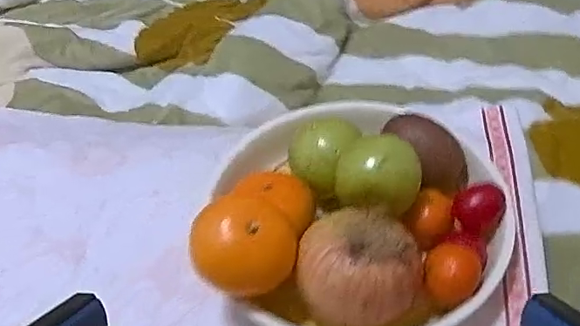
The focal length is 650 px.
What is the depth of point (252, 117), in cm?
76.0
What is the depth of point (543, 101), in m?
0.758
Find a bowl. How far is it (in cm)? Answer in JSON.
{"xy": [492, 268], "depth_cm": 37.8}
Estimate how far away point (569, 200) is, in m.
0.594
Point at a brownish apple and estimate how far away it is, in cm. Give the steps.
Position in the image: (357, 269)
Edges: (294, 280), (424, 266)
Span in the image = √((424 − 294)² + (280 − 266)²) = 131 px
Real span ≈ 7.2 cm
Distance = focal length × real span / span in the image = 650 × 7.2 / 131 = 35.7 cm
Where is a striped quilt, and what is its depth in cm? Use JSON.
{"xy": [214, 4], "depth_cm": 95.7}
